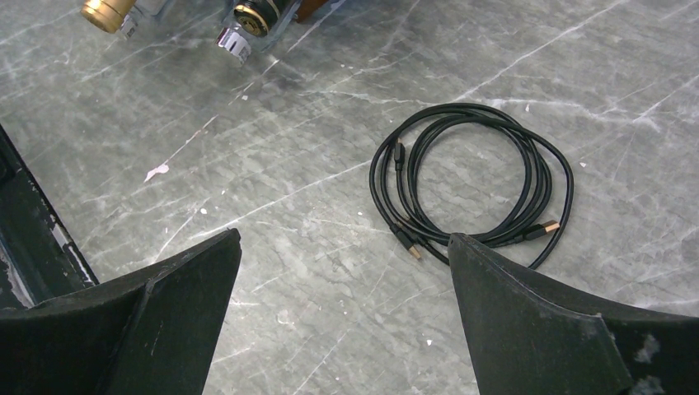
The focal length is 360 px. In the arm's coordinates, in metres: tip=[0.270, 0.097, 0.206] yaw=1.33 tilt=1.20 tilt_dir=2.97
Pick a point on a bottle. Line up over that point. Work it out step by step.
Bottle: at (258, 18)
Where the gripper would land: (384, 282)
Gap right in the picture ≈ -0.073 m
Gap up in the picture ≈ 0.173 m
Picture right, in the arm's axes = (cos(yaw), sin(yaw)) = (cos(1.33), sin(1.33)) = (0.238, 0.971)
Picture up, in the arm's axes = (-sin(yaw), cos(yaw)) = (-0.971, 0.238)
Move = gap right × picture right + gap up × picture up = -0.073 × (0.238, 0.971) + 0.173 × (-0.971, 0.238) = (-0.185, -0.030) m
Goal = tip + move = (0.270, 0.097) + (-0.185, -0.030) = (0.085, 0.067) m
Distance to move = √((-0.185)² + (-0.030)²) = 0.187 m
Lined up before moving (within 0.02 m)? 0.187 ≥ 0.02, so no
